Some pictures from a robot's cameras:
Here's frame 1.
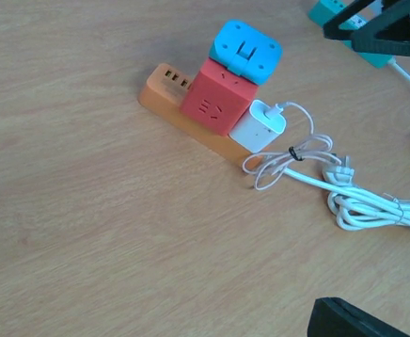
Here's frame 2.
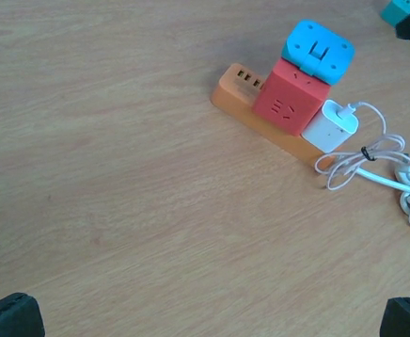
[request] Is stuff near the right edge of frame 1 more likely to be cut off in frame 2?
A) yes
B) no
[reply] A
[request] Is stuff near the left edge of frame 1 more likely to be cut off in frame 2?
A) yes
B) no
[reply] B
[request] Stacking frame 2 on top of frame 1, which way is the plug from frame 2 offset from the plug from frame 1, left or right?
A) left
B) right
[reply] B
